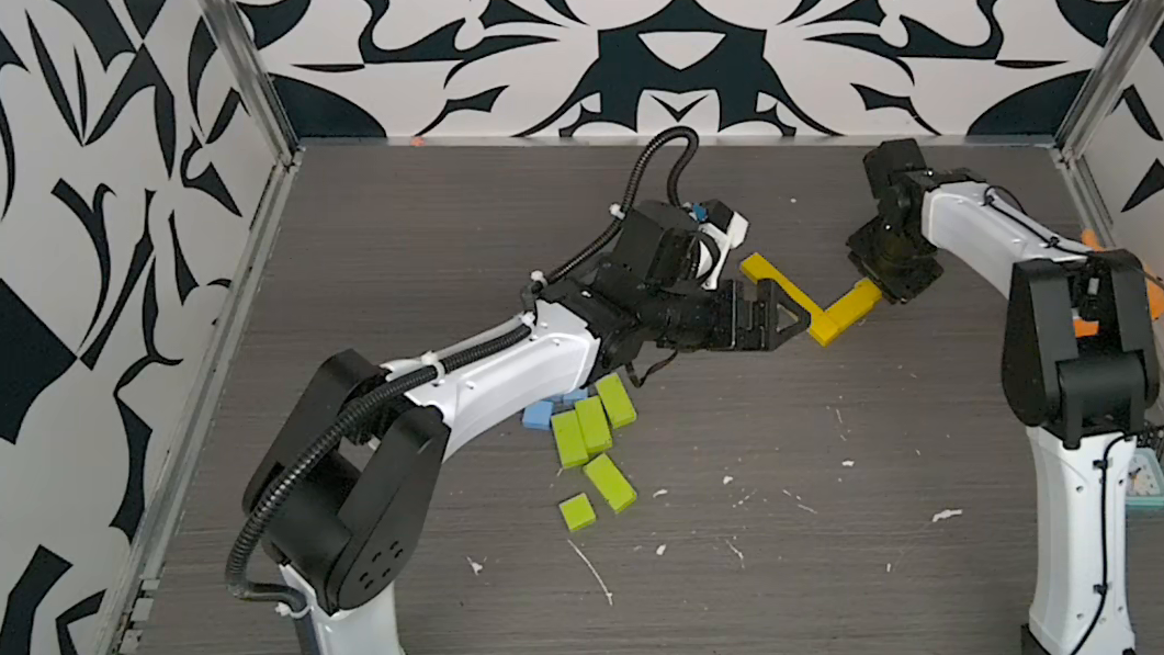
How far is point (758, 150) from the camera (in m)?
1.235
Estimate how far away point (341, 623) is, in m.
0.527
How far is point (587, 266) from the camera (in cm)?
72.3
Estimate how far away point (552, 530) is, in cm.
87.5
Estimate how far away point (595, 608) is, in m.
0.834
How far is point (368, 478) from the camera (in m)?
0.477
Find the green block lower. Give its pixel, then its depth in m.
(602, 473), 0.902 m
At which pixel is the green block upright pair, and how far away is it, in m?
(579, 433), 0.932 m
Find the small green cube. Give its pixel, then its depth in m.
(578, 512), 0.877 m
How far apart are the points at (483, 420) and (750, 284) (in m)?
0.583
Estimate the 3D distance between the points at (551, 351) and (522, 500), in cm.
36.5
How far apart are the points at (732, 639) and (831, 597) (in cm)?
10.9
